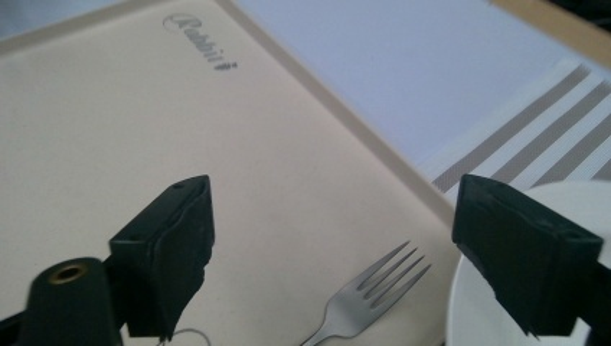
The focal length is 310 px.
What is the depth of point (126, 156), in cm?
22.3
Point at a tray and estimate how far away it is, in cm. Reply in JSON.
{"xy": [152, 100], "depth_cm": 25.1}
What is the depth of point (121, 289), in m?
0.063
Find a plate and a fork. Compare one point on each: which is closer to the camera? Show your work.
Plate: pixel (482, 325), depth ≈ 14.7 cm
Fork: pixel (362, 302), depth ≈ 17.8 cm
Depths: 14.7 < 17.8
Closer: plate
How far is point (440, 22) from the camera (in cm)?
32.3
